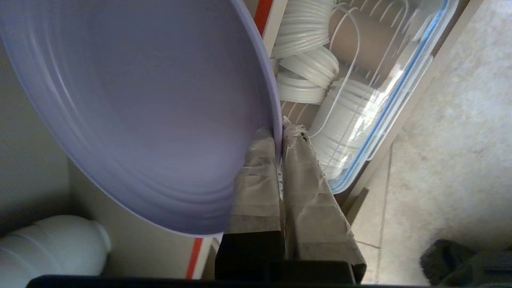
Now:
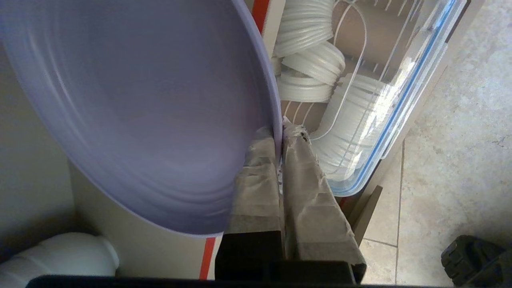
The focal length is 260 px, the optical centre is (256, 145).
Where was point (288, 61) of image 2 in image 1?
[285, 62]
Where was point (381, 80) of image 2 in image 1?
[370, 85]
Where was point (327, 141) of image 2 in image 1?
[317, 141]
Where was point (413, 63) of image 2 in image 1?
[401, 72]
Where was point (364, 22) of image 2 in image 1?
[359, 31]
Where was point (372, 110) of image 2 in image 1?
[361, 114]
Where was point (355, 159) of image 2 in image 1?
[343, 159]
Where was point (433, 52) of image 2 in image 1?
[419, 63]
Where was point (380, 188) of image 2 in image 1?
[366, 190]
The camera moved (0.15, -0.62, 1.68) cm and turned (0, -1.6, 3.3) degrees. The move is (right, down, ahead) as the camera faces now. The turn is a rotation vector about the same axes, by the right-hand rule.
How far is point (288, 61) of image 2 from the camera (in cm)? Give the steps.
In image 1: (285, 62)
Lens distortion: small
Without the rotation = (285, 62) rotated by (0, 1.6, -3.3) degrees = (288, 60)
Disparity in y = 60 - 61 = -1 px, too small to triangulate
Depth by eye ≈ 36.1 cm
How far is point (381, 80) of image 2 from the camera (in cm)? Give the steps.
In image 1: (370, 85)
Lens distortion: small
Without the rotation = (370, 85) rotated by (0, 1.6, -3.3) degrees = (375, 77)
Disparity in x = 375 - 381 = -6 px, too small to triangulate
Depth by eye ≈ 30.5 cm
